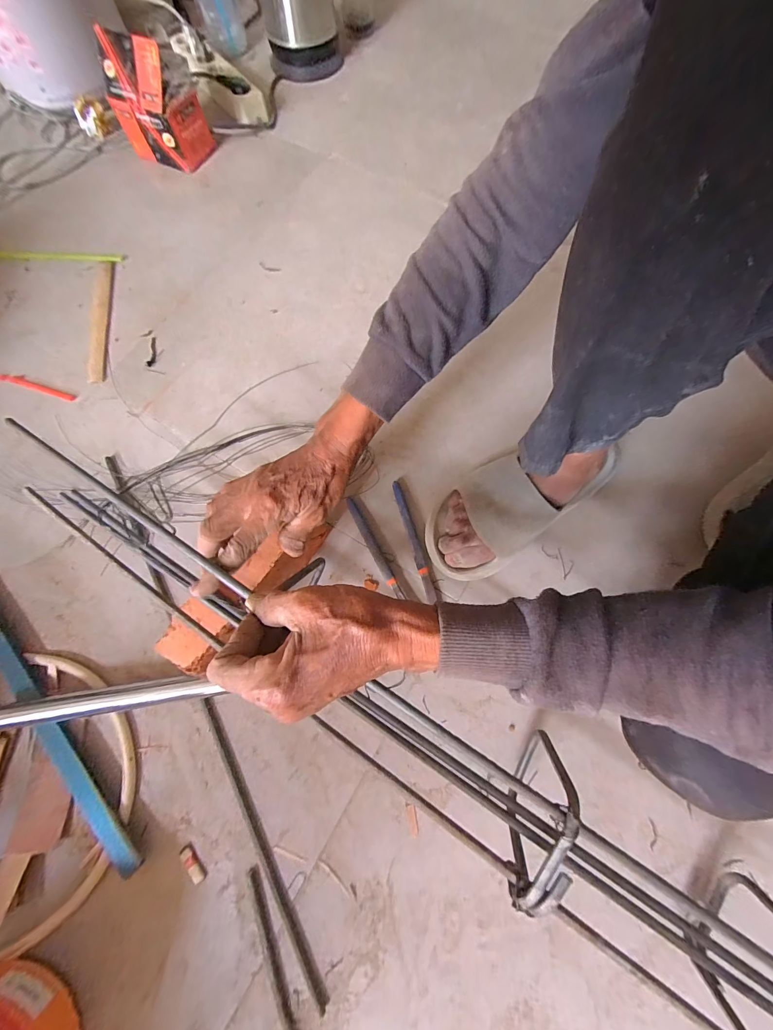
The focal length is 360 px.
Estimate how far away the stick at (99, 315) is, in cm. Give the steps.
Edge pixels: (105, 262), (96, 384)
Real span ≈ 19.3 cm
Apparent span = √((105 − 96)² + (384 − 262)²) = 122 px
Distance from the camera = focal length × real span / apparent span = 360 × 19.3 / 122 = 57.0 cm
